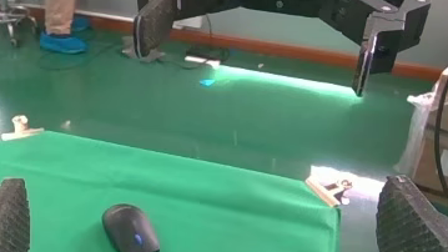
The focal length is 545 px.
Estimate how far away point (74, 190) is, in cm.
85.5
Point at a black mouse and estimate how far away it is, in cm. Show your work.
Position in the image: (130, 233)
Edge pixels: (111, 244), (151, 224)
Span in the image = √((151 - 111)² + (244 - 224)²) = 45 px
Actual span ≈ 6.1 cm
Depth = focal length × actual span / span in the image = 545 × 6.1 / 45 = 73.9 cm
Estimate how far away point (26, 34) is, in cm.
347.4
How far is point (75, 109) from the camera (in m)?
2.680
